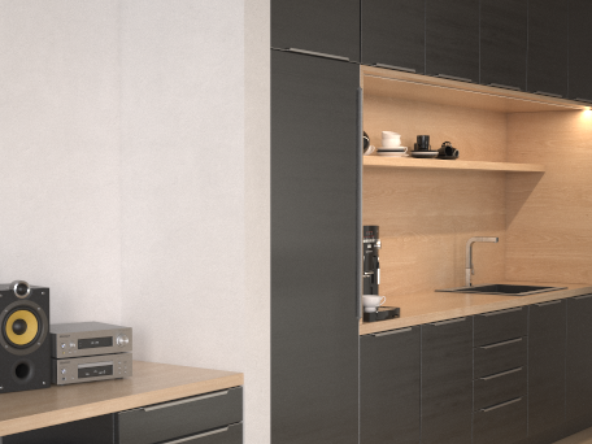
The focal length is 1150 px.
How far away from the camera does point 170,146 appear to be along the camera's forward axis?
4216mm

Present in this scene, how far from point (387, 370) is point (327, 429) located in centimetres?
48

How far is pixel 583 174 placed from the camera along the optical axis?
6.80 meters

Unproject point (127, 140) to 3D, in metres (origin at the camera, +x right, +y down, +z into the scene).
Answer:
(-0.63, -0.31, 4.34)

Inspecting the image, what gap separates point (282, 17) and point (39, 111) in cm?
93

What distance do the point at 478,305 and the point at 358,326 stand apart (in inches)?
41.9

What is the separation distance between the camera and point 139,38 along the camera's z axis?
4298mm

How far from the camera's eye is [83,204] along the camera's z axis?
4.22 m

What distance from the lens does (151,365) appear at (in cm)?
421

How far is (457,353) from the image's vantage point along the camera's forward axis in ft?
17.5

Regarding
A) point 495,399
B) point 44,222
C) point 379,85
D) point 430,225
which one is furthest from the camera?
point 430,225

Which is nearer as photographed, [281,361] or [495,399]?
[281,361]

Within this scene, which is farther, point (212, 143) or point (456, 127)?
point (456, 127)

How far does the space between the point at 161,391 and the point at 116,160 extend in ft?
3.44

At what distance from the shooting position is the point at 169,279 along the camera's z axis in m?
4.23

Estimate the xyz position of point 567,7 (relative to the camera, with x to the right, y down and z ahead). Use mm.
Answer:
(1478, -1167, 6315)

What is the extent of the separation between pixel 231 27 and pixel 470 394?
2312 millimetres

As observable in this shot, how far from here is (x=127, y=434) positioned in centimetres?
357

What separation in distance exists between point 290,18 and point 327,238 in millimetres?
848

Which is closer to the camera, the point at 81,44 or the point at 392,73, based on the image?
the point at 81,44

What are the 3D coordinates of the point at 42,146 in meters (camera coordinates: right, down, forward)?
(-0.89, -0.27, 4.05)

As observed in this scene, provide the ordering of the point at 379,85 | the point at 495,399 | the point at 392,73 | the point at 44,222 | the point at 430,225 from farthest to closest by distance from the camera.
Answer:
the point at 430,225 → the point at 495,399 → the point at 379,85 → the point at 392,73 → the point at 44,222

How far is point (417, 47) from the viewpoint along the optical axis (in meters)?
4.99
